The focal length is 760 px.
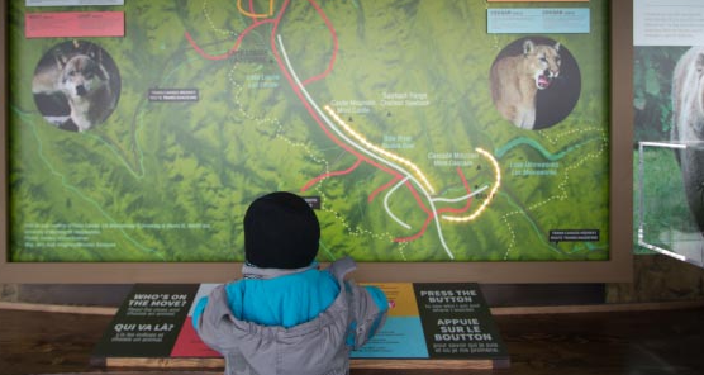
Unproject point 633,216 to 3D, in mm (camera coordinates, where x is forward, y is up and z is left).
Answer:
(2468, -92, -908)

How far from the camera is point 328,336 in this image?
1.60 metres

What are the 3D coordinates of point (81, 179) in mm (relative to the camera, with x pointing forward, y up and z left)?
(2437, 27, 876)

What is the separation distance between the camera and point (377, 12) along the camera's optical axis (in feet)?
7.93

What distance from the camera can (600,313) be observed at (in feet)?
8.16

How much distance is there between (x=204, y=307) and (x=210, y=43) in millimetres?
1022

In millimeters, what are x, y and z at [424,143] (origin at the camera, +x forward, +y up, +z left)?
(2433, 140, -233)

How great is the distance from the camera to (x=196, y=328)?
5.50ft

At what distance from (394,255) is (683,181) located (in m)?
0.91

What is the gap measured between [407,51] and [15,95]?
1.27 meters

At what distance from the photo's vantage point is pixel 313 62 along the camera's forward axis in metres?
2.42

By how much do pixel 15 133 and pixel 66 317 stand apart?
24.3 inches

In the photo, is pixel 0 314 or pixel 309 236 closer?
pixel 309 236

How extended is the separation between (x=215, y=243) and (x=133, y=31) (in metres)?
0.73

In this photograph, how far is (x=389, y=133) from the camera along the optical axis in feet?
7.97

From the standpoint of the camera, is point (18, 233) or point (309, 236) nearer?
point (309, 236)

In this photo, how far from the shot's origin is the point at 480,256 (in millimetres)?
2446

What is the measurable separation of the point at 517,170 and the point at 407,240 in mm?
416

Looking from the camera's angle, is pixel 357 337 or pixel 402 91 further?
pixel 402 91

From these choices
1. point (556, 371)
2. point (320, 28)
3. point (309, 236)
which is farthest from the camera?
point (320, 28)

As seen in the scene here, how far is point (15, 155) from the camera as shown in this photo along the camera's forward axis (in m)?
2.44

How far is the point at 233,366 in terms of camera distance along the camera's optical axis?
1.65m

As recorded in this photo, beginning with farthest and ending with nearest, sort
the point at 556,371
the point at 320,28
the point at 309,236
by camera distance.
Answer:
the point at 320,28, the point at 556,371, the point at 309,236
